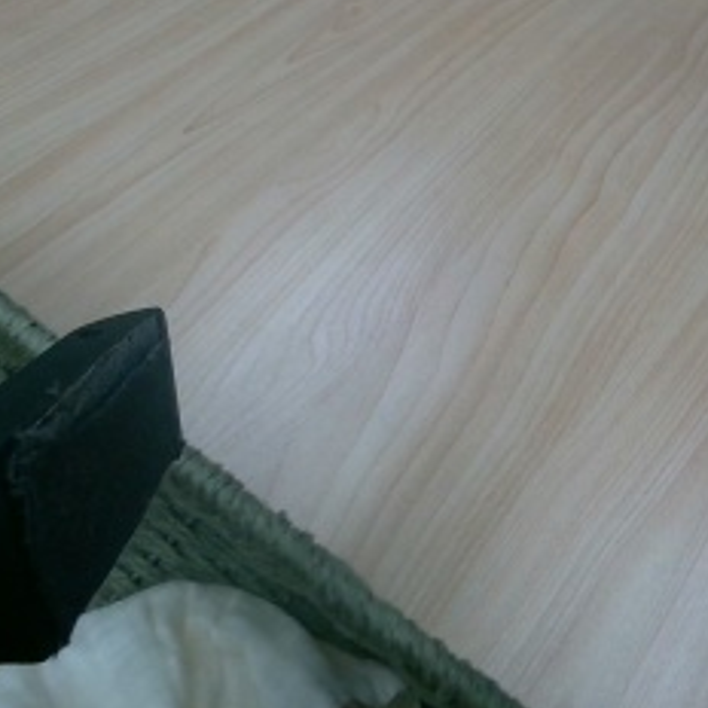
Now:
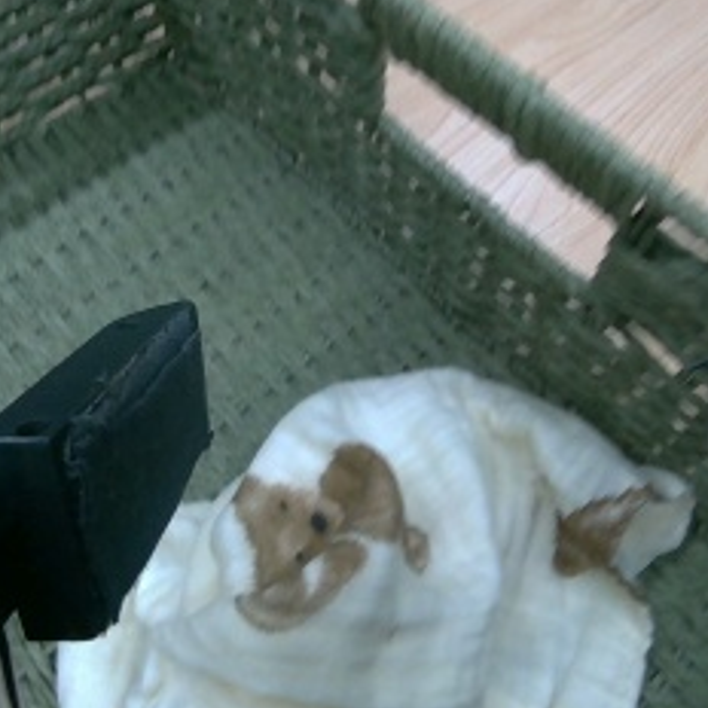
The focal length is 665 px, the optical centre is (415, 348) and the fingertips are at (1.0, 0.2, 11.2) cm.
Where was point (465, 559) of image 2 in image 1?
out of view
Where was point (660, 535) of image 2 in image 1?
out of view
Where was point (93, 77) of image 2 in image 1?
out of view
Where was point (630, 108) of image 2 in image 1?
[372, 245]
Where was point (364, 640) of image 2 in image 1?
out of view
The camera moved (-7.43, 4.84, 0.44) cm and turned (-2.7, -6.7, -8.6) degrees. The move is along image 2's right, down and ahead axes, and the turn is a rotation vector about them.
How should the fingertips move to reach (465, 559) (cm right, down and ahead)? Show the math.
Same point in image 1: out of view, so can't triangulate
Depth ≈ 17.9 cm
Right of the camera = (x - centre x) · depth / focal length = (465 - 415) · 17.9 / 665 = 1.3 cm
Down from the camera = (y - centre y) · depth / focal length = (559 - 348) · 17.9 / 665 = 5.7 cm
From the fingertips = (right, down, depth) - fingertips = (1.3, 5.7, 17.9) - (1.0, 0.2, 11.2) = (0.3, 5.5, 6.7) cm
Between the fingers? no
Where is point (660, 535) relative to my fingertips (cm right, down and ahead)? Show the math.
Same point in image 1: out of view, so can't triangulate
Depth ≈ 19.4 cm
Right of the camera = (x - centre x) · depth / focal length = (660 - 415) · 19.4 / 665 = 7.1 cm
Down from the camera = (y - centre y) · depth / focal length = (535 - 348) · 19.4 / 665 = 5.5 cm
From the fingertips = (right, down, depth) - fingertips = (7.1, 5.5, 19.4) - (1.0, 0.2, 11.2) = (6.1, 5.3, 8.2) cm
Between the fingers? no
